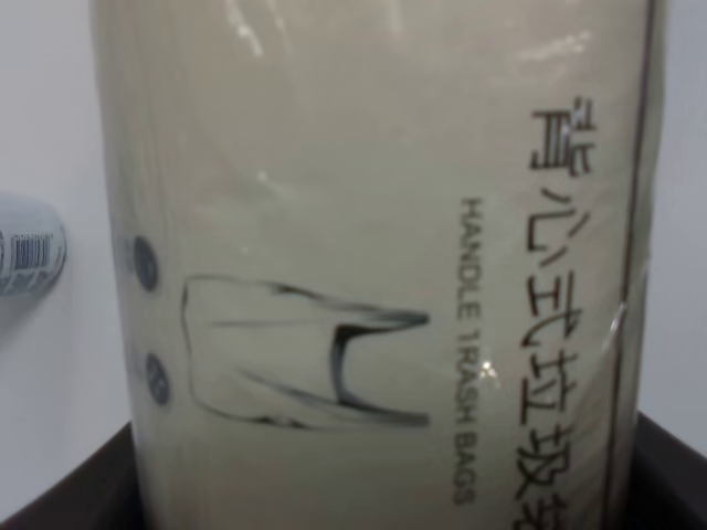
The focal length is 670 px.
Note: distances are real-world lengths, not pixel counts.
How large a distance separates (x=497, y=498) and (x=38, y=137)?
31.2cm

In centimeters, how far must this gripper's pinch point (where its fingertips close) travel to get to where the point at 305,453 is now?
6.1

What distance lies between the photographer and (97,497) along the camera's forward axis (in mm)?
72

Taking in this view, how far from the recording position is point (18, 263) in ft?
0.933

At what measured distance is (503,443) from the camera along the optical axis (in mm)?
62

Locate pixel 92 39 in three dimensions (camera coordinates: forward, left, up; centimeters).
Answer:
(30.6, 11.9, 10.2)

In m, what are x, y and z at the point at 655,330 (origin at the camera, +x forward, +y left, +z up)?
(0.264, -0.116, -0.025)

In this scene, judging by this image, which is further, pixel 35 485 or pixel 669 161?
pixel 35 485

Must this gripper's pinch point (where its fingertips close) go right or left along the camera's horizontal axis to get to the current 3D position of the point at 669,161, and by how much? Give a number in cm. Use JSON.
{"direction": "right", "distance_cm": 11.6}

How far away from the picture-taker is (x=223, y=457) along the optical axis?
0.064 metres

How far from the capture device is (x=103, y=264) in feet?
1.031

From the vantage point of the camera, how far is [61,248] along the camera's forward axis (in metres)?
0.312

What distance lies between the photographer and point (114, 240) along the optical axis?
1.022 feet

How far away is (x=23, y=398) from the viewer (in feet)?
1.077

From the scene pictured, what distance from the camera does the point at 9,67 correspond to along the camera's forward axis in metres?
0.319

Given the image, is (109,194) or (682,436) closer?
(682,436)

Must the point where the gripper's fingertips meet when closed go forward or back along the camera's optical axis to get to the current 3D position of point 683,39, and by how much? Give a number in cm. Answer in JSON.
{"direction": "forward", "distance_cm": 13.5}

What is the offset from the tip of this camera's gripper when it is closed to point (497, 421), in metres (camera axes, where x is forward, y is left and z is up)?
(-0.059, -0.009, 0.014)

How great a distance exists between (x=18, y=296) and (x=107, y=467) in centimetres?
28.3

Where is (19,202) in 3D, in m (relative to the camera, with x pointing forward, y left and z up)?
(0.302, 0.150, 0.028)

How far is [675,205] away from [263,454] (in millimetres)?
241

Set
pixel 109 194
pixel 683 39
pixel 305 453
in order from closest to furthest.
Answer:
pixel 305 453 < pixel 683 39 < pixel 109 194

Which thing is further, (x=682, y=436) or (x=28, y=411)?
(x=28, y=411)

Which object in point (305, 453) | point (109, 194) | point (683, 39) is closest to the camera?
point (305, 453)

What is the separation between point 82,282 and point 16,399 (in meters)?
0.069

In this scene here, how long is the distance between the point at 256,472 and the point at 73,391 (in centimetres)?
29.1

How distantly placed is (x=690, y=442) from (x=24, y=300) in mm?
300
